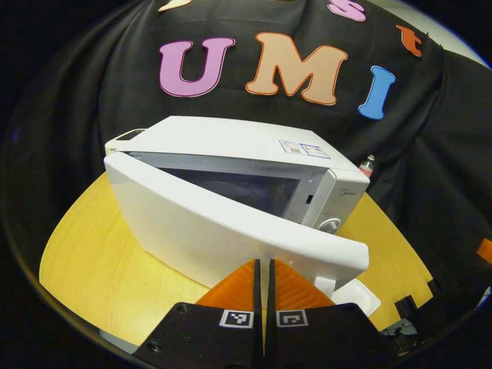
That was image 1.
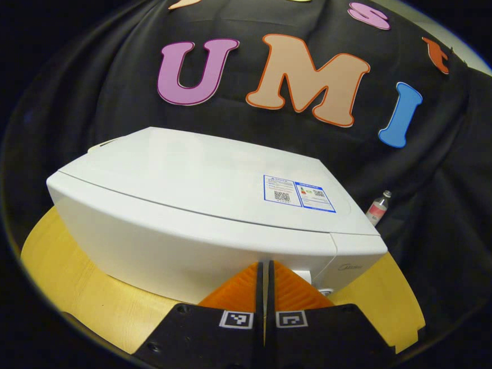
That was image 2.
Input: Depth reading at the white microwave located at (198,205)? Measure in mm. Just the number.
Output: 143
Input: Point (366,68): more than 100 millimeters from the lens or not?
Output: Yes.
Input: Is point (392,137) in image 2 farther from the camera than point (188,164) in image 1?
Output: Yes.
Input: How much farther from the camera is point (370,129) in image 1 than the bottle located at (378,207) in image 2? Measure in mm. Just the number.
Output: 176
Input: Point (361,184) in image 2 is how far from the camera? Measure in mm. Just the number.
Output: 554
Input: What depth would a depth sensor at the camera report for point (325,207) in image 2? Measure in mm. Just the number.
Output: 177
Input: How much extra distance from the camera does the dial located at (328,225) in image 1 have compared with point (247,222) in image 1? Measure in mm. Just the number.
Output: 140
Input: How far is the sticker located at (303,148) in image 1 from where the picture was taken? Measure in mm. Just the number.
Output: 294
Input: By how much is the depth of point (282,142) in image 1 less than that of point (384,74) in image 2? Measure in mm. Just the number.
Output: 48
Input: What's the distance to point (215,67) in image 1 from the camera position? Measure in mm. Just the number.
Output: 521
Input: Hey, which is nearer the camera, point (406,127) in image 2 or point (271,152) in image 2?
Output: point (271,152) in image 2
